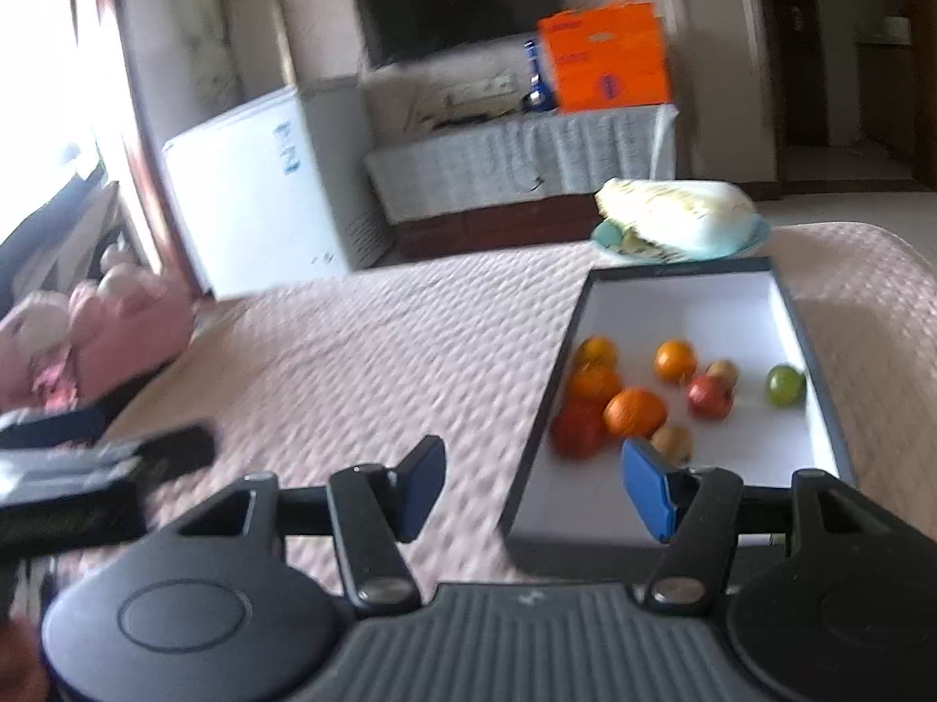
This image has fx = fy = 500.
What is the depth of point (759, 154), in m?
2.004
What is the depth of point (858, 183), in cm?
209.7
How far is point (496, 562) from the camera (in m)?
0.251
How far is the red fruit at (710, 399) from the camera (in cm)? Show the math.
Physical size ≈ 2.8 cm
Edge pixels: (710, 375), (710, 419)
Apparent size = 419 - 375 = 44 px
Distance from the camera = focal length × physical size / apparent size = 500 × 2.8 / 44 = 31.8 cm
